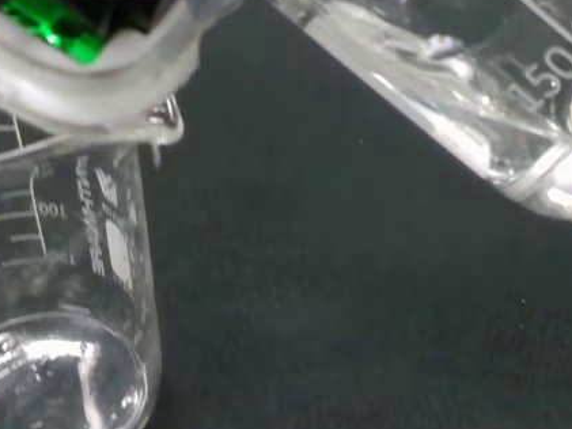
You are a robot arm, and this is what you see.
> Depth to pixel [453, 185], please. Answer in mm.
About 288 millimeters.
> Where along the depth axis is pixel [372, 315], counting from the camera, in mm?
About 242 millimeters.
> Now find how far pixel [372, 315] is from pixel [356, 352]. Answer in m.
About 0.015 meters.
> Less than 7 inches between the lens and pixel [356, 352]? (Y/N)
N.
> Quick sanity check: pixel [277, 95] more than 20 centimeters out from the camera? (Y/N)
Y.
